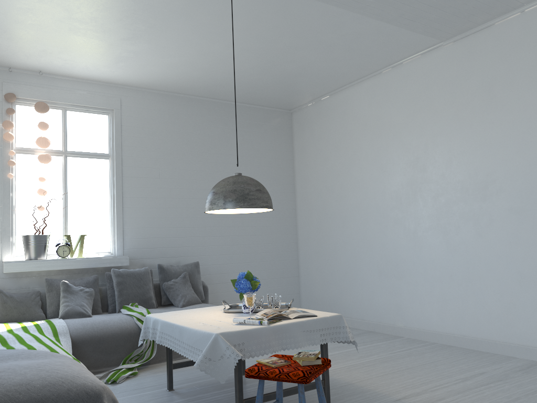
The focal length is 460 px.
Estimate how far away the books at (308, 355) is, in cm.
288.1
